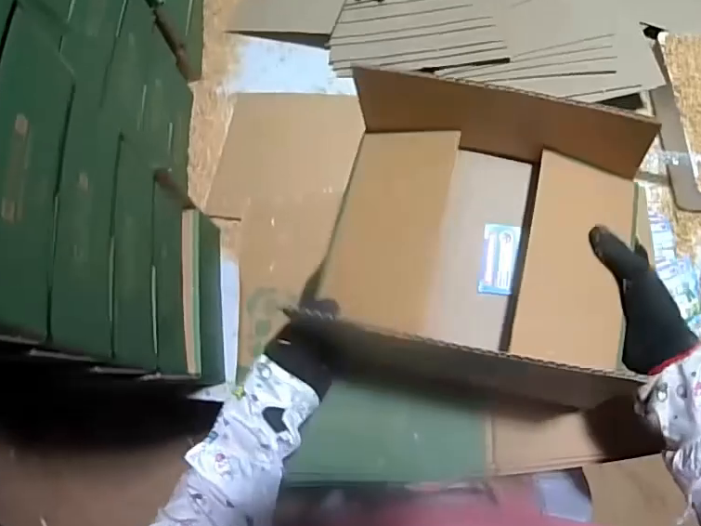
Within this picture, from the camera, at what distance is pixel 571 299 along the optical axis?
0.412m

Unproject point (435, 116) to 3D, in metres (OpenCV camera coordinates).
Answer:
(0.070, -0.122, 0.460)

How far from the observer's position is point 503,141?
0.457 metres

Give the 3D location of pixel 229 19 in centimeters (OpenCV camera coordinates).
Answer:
(-19.3, -36.3, 80.0)

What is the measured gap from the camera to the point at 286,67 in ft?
2.550

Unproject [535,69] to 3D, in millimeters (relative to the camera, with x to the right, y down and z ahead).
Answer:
(232, -245, 668)

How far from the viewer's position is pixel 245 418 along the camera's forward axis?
43.3cm

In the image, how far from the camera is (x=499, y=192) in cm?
47.0

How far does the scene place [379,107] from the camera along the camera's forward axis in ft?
1.553

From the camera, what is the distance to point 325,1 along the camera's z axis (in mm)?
761

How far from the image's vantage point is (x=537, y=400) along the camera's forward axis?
48.3cm

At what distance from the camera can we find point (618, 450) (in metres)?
0.554
